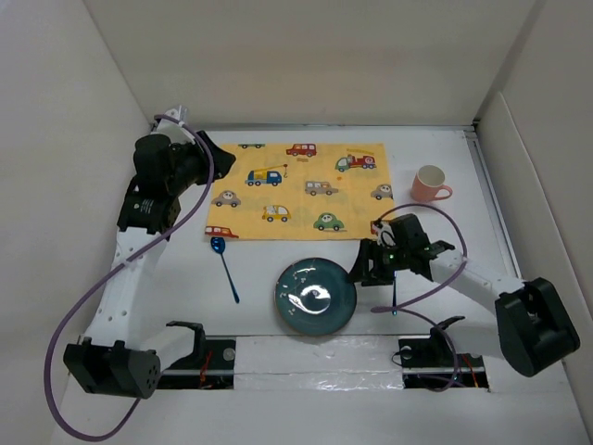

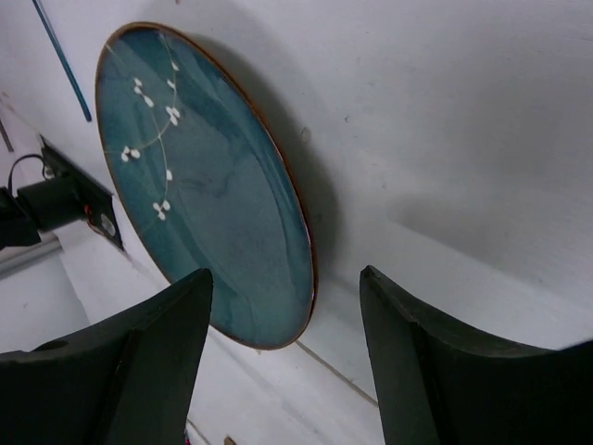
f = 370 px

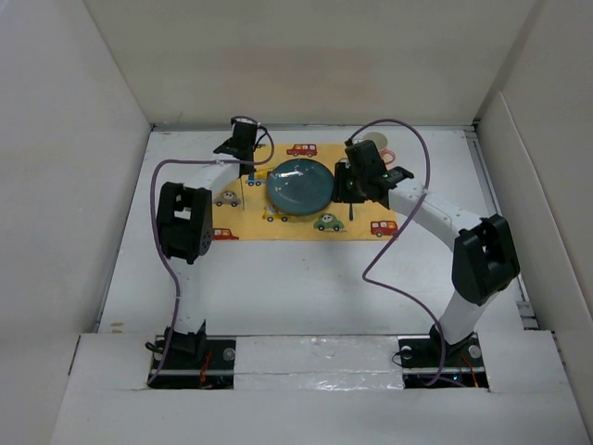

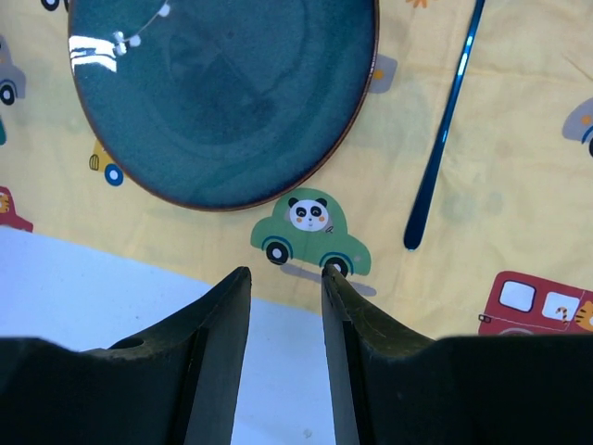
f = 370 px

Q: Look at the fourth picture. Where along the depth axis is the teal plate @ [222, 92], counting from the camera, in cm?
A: 25.3 cm
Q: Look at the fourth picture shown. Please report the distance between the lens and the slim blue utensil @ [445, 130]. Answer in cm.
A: 22.3 cm
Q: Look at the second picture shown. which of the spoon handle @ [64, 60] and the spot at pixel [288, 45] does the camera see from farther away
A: the spoon handle @ [64, 60]
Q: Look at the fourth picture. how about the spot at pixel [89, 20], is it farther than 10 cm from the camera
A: yes
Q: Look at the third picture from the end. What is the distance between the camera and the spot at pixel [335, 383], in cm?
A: 26.2 cm
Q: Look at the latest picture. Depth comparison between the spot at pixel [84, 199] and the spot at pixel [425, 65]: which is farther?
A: the spot at pixel [84, 199]
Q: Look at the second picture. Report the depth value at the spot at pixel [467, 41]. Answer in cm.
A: 11.6 cm
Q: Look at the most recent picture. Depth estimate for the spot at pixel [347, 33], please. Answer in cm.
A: 21.2 cm
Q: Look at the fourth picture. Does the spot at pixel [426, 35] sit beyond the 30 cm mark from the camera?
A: no
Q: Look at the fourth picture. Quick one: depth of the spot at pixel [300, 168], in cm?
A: 23.0 cm
